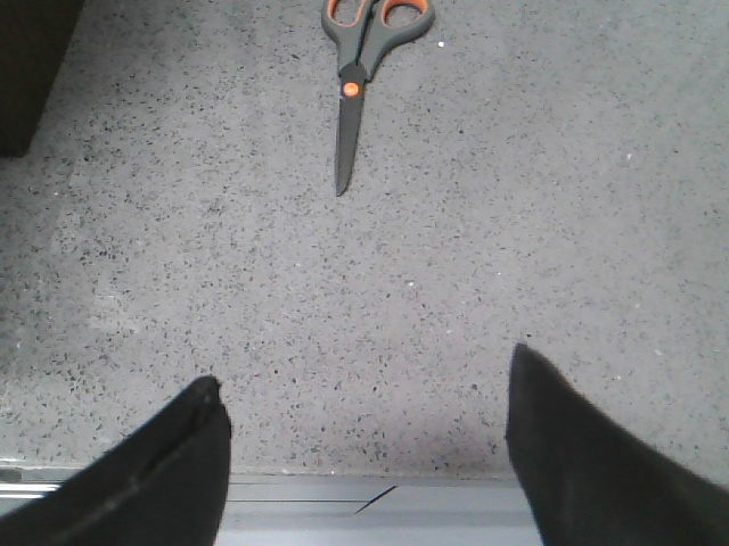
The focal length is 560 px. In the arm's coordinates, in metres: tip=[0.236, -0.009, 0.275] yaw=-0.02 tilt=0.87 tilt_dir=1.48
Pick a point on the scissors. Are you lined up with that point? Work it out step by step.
Scissors: at (362, 40)
Where the gripper would land if it went straight down: (347, 503)
Offset right in the picture: about 0.011 m
Offset up in the picture: about 0.297 m
Picture right, in the arm's axes = (cos(yaw), sin(yaw)) = (cos(-0.02), sin(-0.02)) = (1.000, -0.020)
Picture up, in the arm's axes = (-sin(yaw), cos(yaw)) = (0.020, 1.000)
Move = offset right * picture right + offset up * picture up = 0.011 * (1.000, -0.020) + 0.297 * (0.020, 1.000) = (0.017, 0.297) m
New position = tip + move = (0.236, -0.009) + (0.017, 0.297) = (0.253, 0.288) m
Length of the move = sqrt(0.017^2 + 0.297^2) = 0.297 m
Lined up (within 0.02 m)? 0.297 >= 0.02, so no
